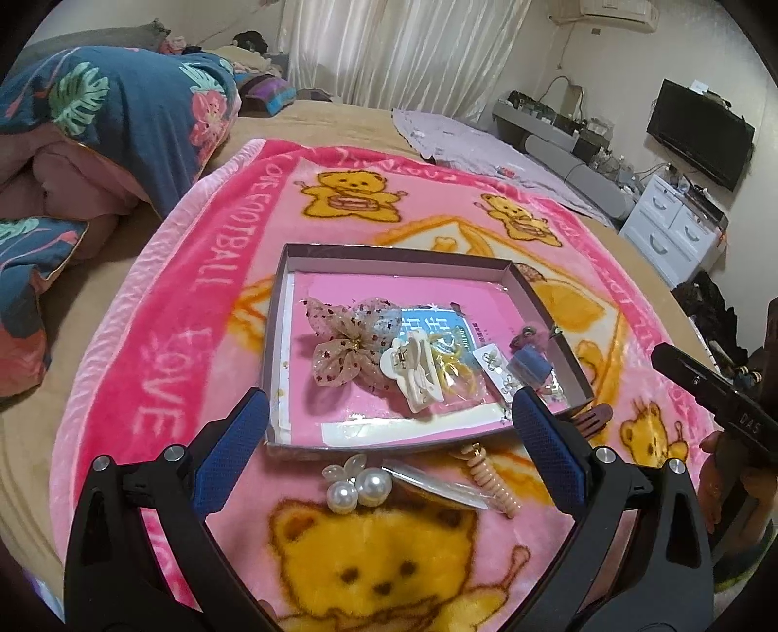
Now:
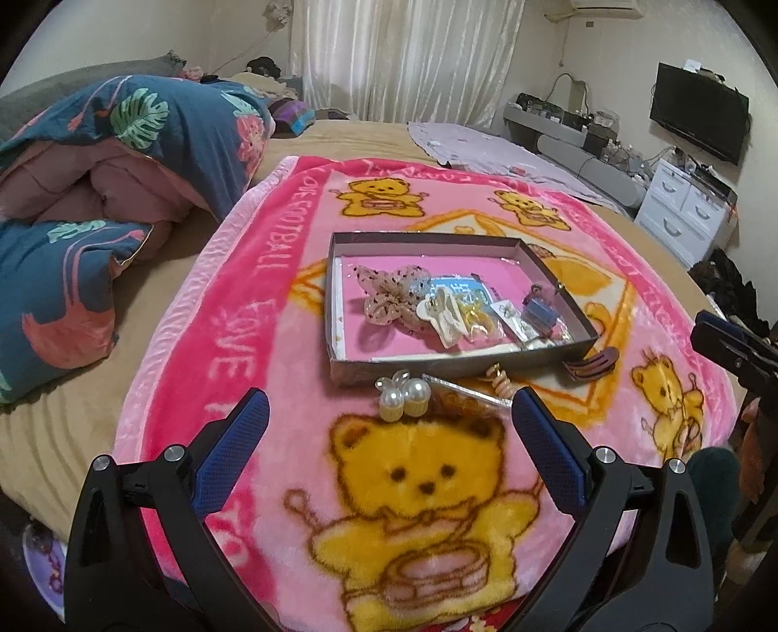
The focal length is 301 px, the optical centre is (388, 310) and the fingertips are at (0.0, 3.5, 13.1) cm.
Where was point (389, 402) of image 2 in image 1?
[339, 499]
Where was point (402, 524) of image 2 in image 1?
[355, 623]
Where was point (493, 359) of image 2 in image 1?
[471, 438]
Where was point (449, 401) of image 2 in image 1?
[414, 493]
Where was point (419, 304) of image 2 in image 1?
[385, 354]
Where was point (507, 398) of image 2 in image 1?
[485, 486]
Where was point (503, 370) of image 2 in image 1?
[482, 448]
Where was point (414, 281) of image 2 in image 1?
[379, 320]
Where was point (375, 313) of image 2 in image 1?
[326, 370]
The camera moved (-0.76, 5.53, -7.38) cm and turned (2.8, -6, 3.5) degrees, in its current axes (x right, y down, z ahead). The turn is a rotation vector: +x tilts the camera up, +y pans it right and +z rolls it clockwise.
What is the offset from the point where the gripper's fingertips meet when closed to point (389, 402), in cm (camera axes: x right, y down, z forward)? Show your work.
In image 1: (339, 499)
Lens distortion: too large to triangulate
Depth by eye ~ 23.0 cm
Right of the camera ~ 0.1 cm
Down from the camera ~ 7.3 cm
From the fingertips = (right, down, depth) - fingertips = (0.1, 7.3, 23.0) - (0.0, 3.5, 13.1) = (0.1, 3.8, 9.9) cm
If I closed now, would that point be between the fingertips? no
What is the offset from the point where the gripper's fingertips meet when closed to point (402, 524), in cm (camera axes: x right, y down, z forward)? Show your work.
In image 1: (355, 623)
Lens distortion: too large to triangulate
Depth by eye ~ 17.7 cm
Right of the camera ~ 1.0 cm
Down from the camera ~ 15.5 cm
From the fingertips = (right, down, depth) - fingertips = (1.0, 15.5, 17.7) - (0.0, 3.5, 13.1) = (1.0, 12.0, 4.6) cm
If I closed now, would that point be between the fingertips? no
